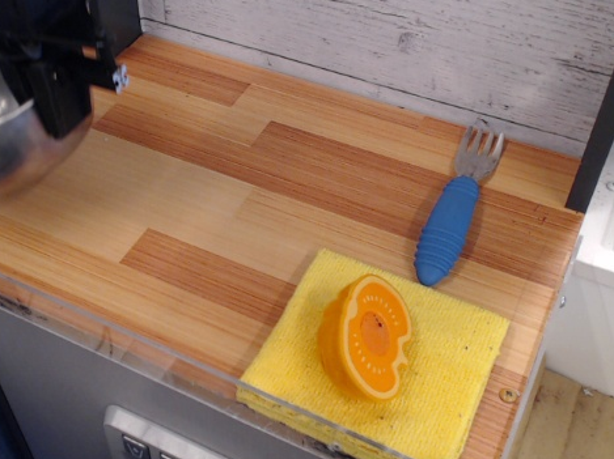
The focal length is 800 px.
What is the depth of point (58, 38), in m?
0.374
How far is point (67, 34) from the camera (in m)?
0.375
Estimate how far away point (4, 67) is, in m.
0.403
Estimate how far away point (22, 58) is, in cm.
40.4
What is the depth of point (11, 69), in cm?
40.1
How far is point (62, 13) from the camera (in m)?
0.390
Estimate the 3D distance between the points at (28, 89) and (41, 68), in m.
0.031
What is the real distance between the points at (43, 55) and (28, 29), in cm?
1.8
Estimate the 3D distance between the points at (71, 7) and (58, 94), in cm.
4.4
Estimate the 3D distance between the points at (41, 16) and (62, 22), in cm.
1.0
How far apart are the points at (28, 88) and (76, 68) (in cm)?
4.0
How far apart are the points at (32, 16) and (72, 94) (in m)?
0.056
